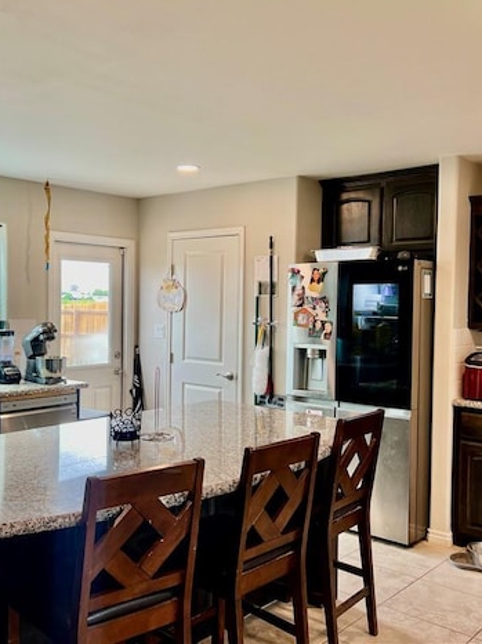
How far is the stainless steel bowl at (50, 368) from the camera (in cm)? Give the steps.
Edge pixels: (35, 366), (65, 366)
Real size ≈ 21.5 cm
Size in the image = 65 − 35 = 30 px
Focal length ≈ 620 px
Depth = focal length × real size / size in the image = 620 × 21.5 / 30 = 444.3 cm
